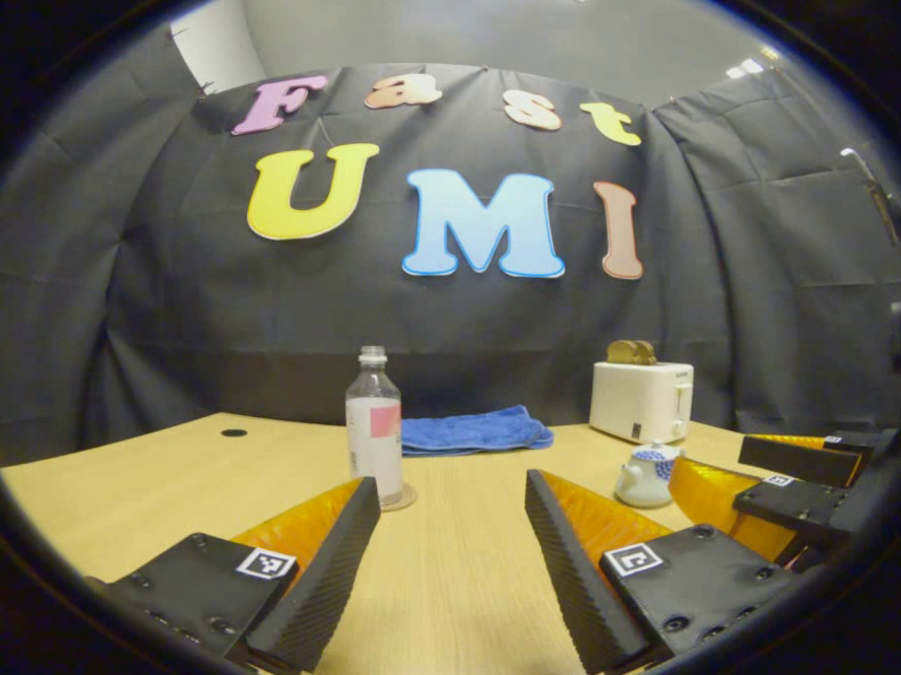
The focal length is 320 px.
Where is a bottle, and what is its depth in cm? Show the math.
Pixel: (373, 398)
Endpoints: (346, 426), (400, 425)
Size in pixels = √((400 − 346)² + (426 − 425)²) = 54 px
True size ≈ 6.0 cm
Depth = focal length × true size / size in pixels = 320 × 6.0 / 54 = 35.6 cm
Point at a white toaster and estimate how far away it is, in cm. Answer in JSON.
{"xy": [639, 390], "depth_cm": 53.1}
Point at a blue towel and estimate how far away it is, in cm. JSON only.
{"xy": [495, 430], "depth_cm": 61.5}
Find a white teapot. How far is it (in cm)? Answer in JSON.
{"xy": [648, 469], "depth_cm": 28.6}
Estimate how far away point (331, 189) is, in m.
0.71
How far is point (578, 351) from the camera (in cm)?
73.3
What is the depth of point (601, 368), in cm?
66.4
